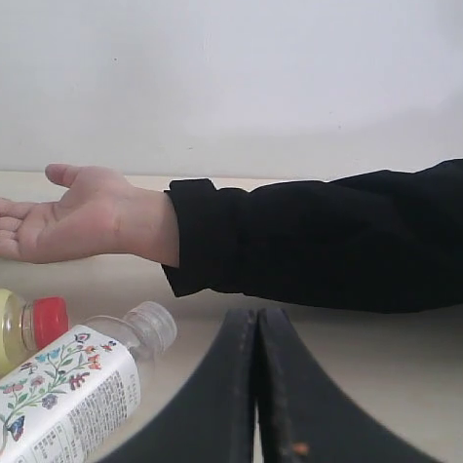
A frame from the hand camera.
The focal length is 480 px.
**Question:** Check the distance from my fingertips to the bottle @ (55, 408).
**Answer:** roughly 18.0 centimeters

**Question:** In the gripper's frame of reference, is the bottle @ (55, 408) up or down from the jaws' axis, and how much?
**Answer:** down 11.0 centimeters

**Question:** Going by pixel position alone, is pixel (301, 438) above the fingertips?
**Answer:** no

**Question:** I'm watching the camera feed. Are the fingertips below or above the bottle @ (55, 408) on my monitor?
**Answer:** above

